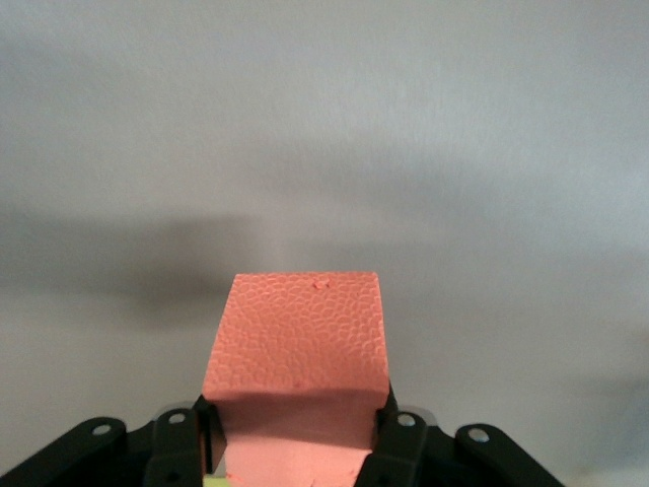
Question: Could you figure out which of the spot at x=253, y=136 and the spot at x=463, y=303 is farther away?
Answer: The spot at x=463, y=303

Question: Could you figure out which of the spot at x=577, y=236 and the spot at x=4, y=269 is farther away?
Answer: The spot at x=577, y=236

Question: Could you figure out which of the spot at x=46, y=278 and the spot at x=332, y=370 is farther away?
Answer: The spot at x=46, y=278

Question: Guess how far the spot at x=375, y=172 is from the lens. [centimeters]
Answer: 26.5 centimeters

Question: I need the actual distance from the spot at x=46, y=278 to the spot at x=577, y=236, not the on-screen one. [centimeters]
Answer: 39.8 centimeters

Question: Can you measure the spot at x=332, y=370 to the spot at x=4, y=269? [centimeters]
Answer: 21.4 centimeters

